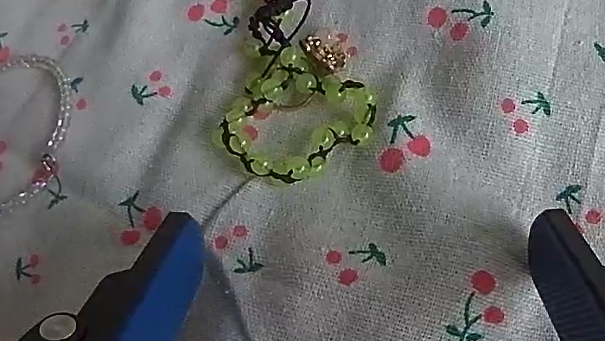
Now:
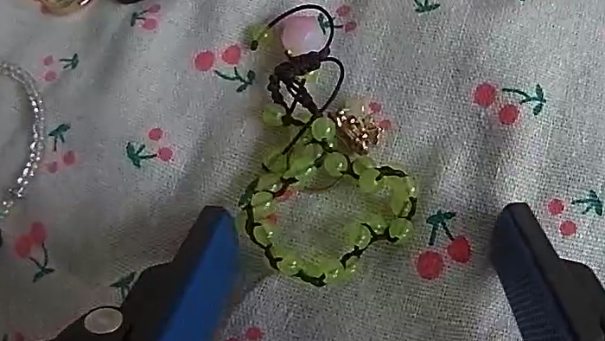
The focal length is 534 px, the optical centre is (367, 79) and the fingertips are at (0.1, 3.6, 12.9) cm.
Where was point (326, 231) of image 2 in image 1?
[300, 139]
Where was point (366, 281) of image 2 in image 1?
[336, 178]
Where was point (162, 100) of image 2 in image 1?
[161, 48]
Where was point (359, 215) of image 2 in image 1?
[325, 122]
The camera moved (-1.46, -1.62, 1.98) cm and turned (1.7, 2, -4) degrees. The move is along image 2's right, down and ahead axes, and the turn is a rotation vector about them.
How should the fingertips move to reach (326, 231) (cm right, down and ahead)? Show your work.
Match in image 1: (300, 139)
Lens distortion: small
With the camera's turn undone = (300, 139) rotated by (-1.7, -2, 4) degrees = (276, 150)
Parallax in y = 150 - 231 = -81 px
Pixels from centre = 150 - 79 = 71 px
Depth = (focal length * move down - pixels from centre * move ahead) / parallax = (534 * (-1.62) - 71 * 1.98) / (-81) = (-865.08 - 140.58) / (-81) = -1005.66 / (-81) = 12.4 cm
Right of the camera = (x - centre x) * depth / focal length = (326 - 367) * 12.4 / 534 = -1.0 cm
Down from the camera = (y - centre y) * depth / focal length = (231 - 79) * 12.4 / 534 = 3.5 cm
Offset = (right, down, depth) - fingertips = (-1.0, 3.5, 12.4) - (0.1, 3.6, 12.9) = (-1.1, -0.1, -0.5) cm
Between the fingers? yes
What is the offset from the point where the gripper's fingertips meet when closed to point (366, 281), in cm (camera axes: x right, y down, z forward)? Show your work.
Match in image 1: (336, 178)
Lens distortion: too large to triangulate
Estimated depth: about 11.3 cm
Right of the camera: about 0.0 cm
Down from the camera: about 4.5 cm
Offset = (right, down, depth) - fingertips = (0.0, 4.5, 11.3) - (0.1, 3.6, 12.9) = (-0.1, 0.9, -1.6) cm
Between the fingers? yes
